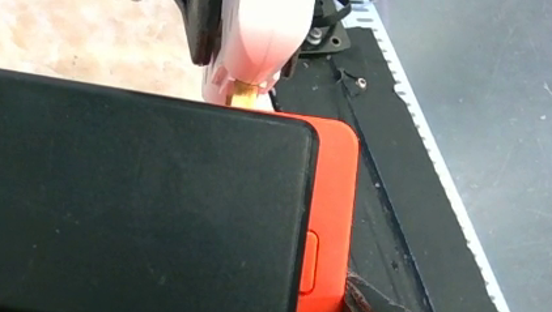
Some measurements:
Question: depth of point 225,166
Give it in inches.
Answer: ~2.6 in.

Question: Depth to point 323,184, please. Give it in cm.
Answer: ~11.1 cm.

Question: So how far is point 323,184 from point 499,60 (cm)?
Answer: ~49.5 cm.

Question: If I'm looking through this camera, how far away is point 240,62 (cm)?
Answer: ~13.5 cm.

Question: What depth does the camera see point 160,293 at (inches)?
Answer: ~2.4 in.

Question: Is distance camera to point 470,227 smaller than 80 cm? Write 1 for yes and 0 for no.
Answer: 1

